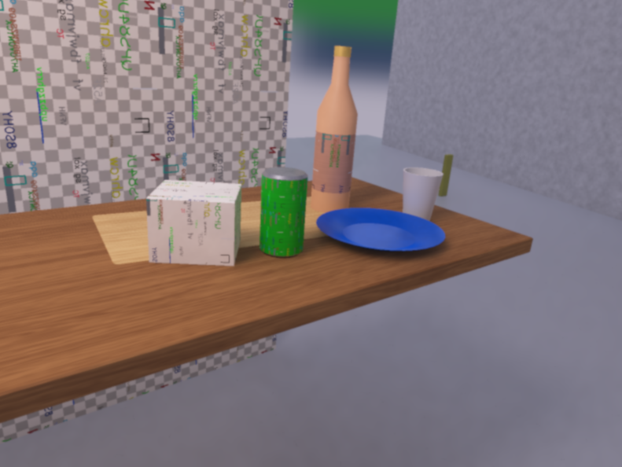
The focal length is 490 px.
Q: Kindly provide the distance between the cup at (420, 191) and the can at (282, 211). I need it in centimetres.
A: 31.5
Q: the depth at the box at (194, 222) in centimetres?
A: 64.5
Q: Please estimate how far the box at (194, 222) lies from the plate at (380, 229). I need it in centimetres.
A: 34.6
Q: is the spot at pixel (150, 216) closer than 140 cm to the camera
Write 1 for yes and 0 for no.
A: 1
